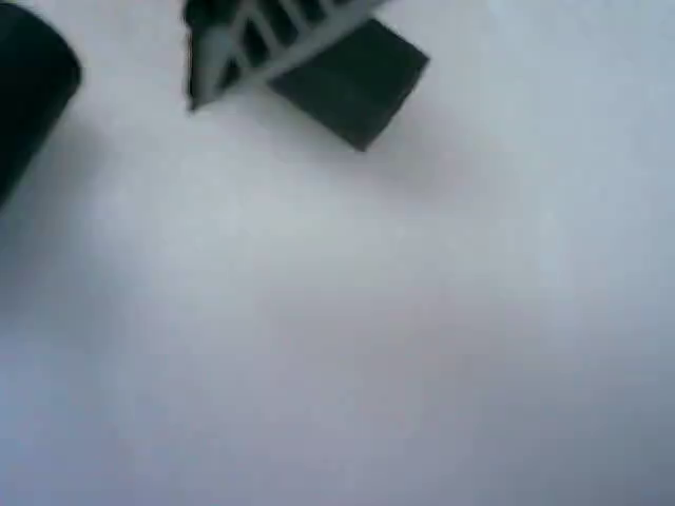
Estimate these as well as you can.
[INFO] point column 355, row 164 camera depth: 0.162 m
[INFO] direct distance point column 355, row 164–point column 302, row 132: 0.021 m
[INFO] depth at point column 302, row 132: 0.159 m
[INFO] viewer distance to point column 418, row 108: 0.155 m
